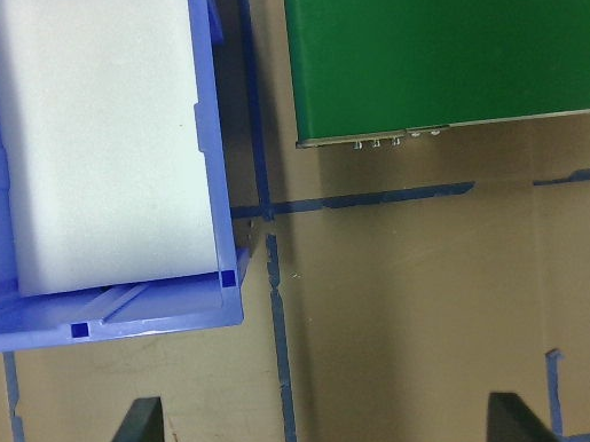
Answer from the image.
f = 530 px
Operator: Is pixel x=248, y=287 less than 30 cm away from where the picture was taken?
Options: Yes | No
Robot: No
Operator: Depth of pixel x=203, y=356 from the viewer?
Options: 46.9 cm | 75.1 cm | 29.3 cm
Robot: 46.9 cm
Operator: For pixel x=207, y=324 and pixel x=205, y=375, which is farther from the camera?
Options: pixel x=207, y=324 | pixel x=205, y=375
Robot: pixel x=205, y=375
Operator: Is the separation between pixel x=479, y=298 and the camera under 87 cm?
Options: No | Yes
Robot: Yes
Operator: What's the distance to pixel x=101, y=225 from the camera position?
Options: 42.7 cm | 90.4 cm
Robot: 42.7 cm
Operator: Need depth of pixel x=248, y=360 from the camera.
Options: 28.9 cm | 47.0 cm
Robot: 47.0 cm
